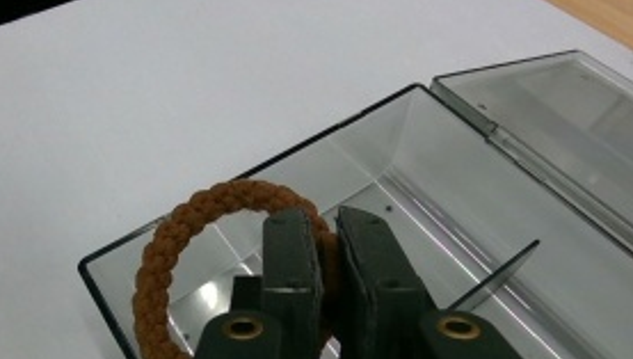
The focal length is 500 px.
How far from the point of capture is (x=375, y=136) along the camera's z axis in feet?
0.579

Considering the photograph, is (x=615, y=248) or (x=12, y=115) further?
(x=12, y=115)

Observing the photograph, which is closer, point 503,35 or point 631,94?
point 631,94

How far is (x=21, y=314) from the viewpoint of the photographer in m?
0.157

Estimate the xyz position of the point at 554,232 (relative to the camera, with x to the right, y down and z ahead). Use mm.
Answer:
(72, 16, 156)

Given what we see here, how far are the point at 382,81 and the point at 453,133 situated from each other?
0.079 m

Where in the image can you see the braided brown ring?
(177, 252)

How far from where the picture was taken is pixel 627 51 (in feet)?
0.879

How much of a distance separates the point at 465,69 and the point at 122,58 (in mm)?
168

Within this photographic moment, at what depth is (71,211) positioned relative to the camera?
18.5 cm

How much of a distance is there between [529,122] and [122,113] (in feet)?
0.593

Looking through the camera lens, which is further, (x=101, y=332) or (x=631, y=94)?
(x=631, y=94)

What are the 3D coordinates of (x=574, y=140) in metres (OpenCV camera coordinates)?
(0.110, -0.016, 0.223)

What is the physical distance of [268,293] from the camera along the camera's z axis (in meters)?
0.074

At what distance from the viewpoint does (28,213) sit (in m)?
0.183

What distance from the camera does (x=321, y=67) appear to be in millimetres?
247

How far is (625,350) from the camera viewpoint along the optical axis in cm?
15.1

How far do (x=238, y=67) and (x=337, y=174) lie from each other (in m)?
0.096
